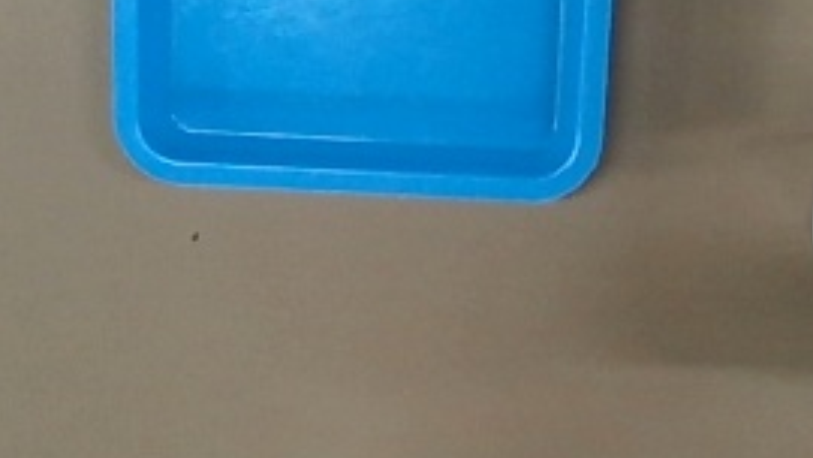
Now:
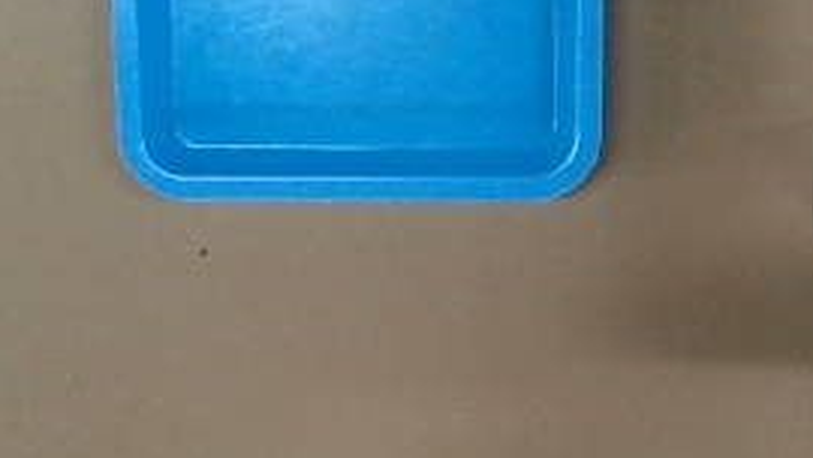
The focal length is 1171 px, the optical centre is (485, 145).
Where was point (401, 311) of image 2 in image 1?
[392, 305]
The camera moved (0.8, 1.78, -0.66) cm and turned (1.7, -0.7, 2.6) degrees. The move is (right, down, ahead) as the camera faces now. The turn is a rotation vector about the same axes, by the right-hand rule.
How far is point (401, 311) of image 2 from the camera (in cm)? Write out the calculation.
Match in image 1: (392, 305)
Lens distortion: small
Without the rotation = (392, 305) rotated by (-1.7, 0.7, -2.6) degrees = (414, 344)
Disparity in y = 344 - 311 = 33 px
Pixels from centre = 344 - 145 = 199 px
Depth = (focal length * move down - pixels from centre * move ahead) / disparity = (1171 * 1.78 - 199 * (-0.66)) / 33 = (2084.38 - (-131.34)) / 33 = 2215.72 / 33 = 67.1 cm
